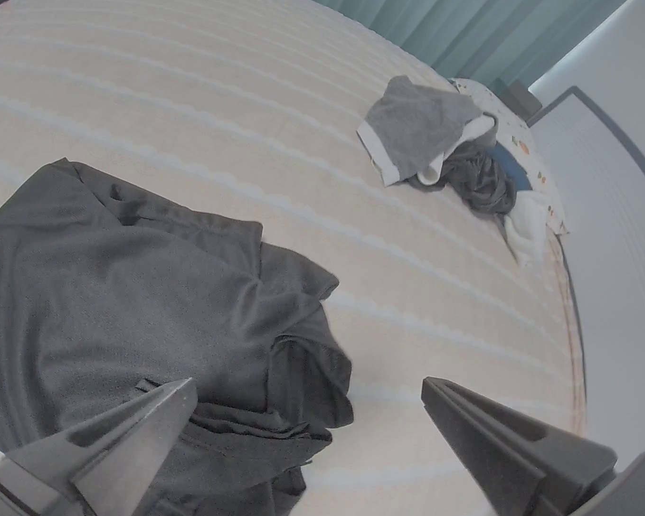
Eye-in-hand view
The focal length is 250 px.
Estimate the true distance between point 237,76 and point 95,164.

~23.3 cm

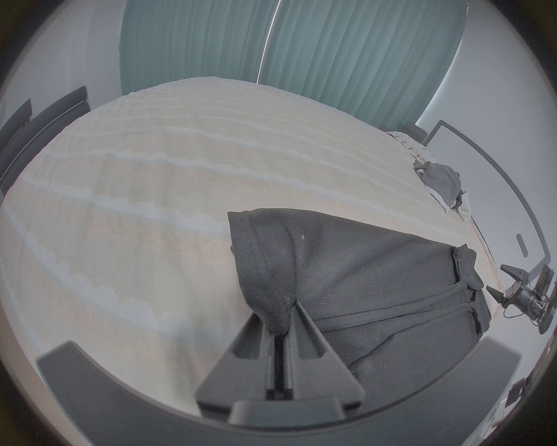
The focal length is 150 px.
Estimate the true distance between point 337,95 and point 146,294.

~172.4 cm

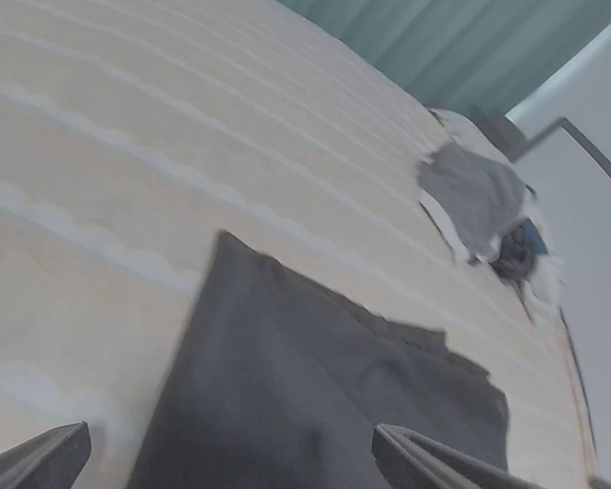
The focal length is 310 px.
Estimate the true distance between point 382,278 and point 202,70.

~27.2 cm

